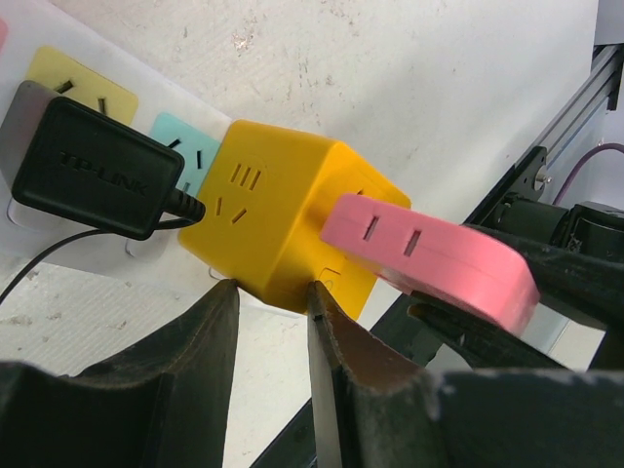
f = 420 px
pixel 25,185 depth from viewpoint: 0.086 m
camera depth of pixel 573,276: 0.116 m
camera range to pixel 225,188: 0.156 m
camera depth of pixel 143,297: 0.203 m
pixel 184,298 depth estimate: 0.220 m
